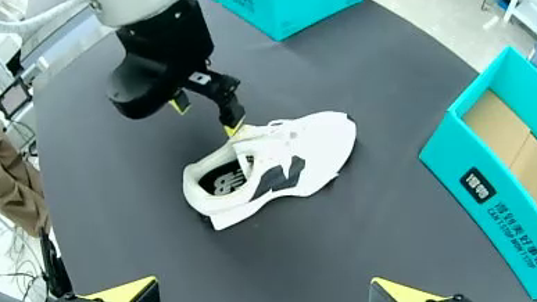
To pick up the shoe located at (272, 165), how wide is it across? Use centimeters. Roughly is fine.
Best guess: 12 centimeters.
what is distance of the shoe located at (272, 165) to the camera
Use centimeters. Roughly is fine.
Approximately 41 centimeters.
